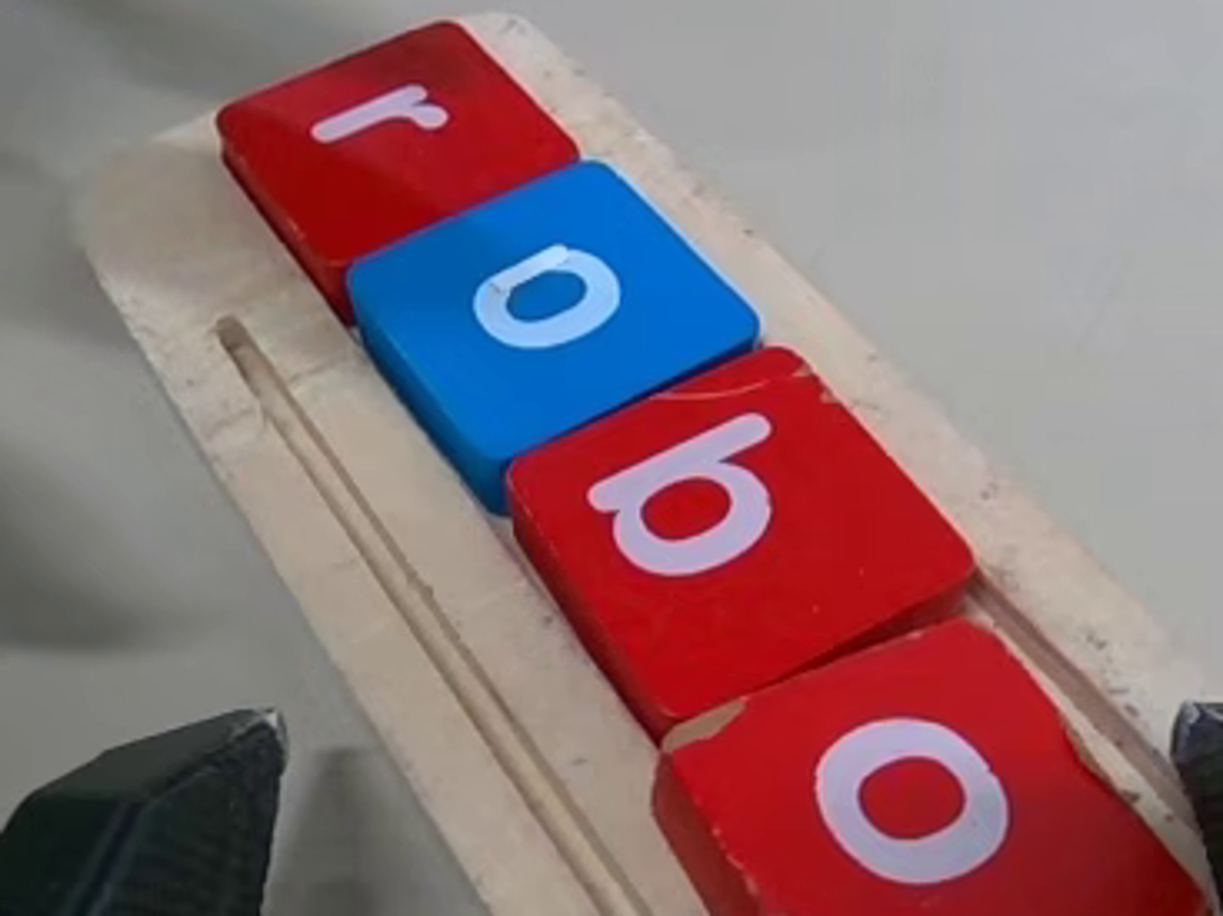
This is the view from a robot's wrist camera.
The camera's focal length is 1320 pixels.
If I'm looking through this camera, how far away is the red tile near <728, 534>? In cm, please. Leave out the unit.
11.1
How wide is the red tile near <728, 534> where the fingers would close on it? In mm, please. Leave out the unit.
31
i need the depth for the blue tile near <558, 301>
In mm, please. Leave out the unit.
128
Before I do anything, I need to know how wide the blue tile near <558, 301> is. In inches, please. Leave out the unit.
1.2
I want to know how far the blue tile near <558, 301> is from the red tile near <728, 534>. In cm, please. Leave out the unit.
3.3
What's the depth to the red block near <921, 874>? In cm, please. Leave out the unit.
9.1
